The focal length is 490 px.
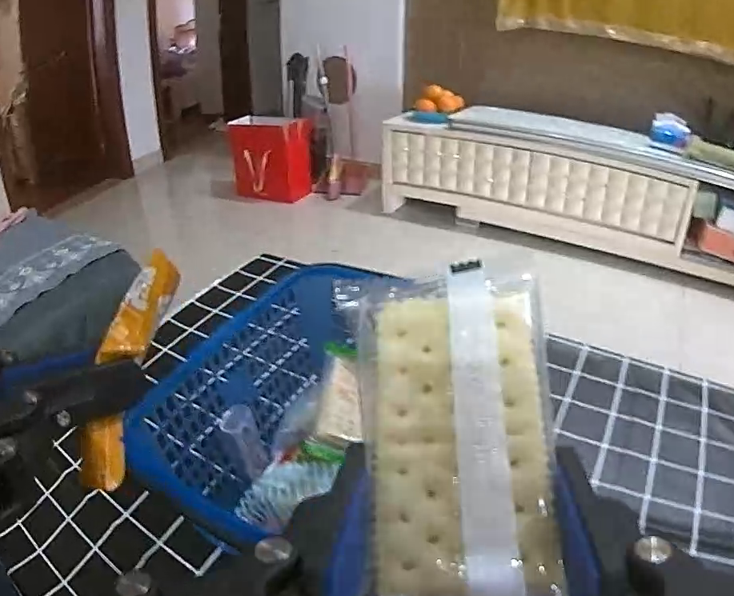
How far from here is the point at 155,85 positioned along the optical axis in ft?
9.205

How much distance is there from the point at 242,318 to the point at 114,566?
245 millimetres

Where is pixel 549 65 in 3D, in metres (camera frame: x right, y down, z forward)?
(0.663, -0.919, 1.653)

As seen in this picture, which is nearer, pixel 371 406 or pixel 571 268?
pixel 371 406

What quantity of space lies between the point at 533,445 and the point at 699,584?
0.180 feet

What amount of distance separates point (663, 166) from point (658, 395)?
1.170 m

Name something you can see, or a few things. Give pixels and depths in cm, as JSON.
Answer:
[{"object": "pouch", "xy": [136, 338], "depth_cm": 16.2}]

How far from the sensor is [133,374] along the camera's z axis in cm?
16.1

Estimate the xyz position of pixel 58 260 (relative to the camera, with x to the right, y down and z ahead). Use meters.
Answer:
(-0.639, -0.085, 0.860)

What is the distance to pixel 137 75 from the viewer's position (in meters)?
2.642

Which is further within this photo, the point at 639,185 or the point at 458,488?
the point at 639,185

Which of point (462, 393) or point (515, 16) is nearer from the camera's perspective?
point (462, 393)

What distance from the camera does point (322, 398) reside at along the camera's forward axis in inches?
15.85

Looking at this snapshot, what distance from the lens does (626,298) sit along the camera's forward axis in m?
1.368

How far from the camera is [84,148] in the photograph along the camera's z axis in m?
2.877

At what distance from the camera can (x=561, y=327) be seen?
1280mm

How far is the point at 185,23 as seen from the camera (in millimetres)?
3776

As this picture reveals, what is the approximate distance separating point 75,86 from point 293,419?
10.864ft
